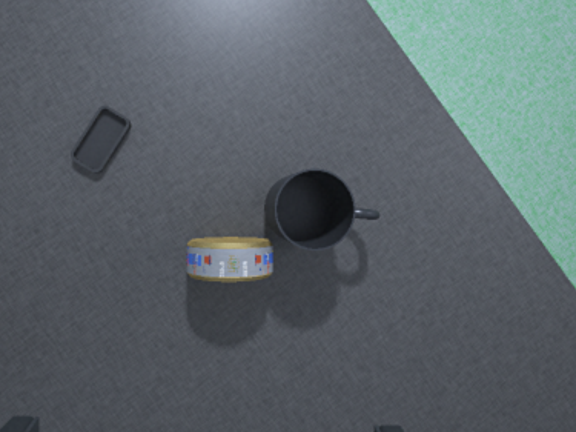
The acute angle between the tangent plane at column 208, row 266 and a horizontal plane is 30 degrees.
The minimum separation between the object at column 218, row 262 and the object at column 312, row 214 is 1.1 cm.
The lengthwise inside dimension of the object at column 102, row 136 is 6.1 cm.
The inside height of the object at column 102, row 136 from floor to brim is 0.8 cm.
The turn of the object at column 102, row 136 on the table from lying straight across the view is 59 degrees.
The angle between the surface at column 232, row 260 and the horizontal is 2 degrees.
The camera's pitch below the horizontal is 81 degrees.
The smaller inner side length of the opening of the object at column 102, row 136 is 3.1 cm.
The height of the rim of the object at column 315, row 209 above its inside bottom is 8.5 cm.
